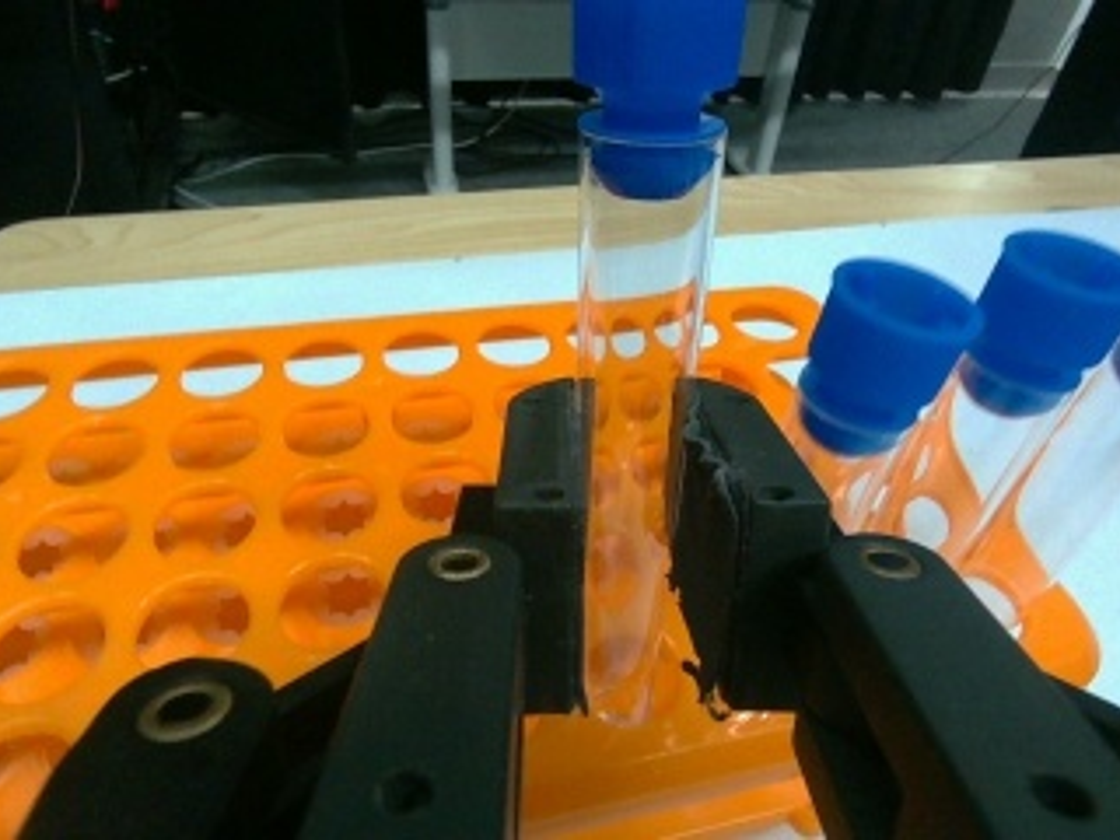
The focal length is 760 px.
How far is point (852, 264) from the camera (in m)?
0.085
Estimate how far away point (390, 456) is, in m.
0.157
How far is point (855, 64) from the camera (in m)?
2.198
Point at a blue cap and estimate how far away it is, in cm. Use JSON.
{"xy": [897, 323], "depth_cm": 7.9}
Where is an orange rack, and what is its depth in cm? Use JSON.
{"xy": [110, 509], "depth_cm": 14.4}
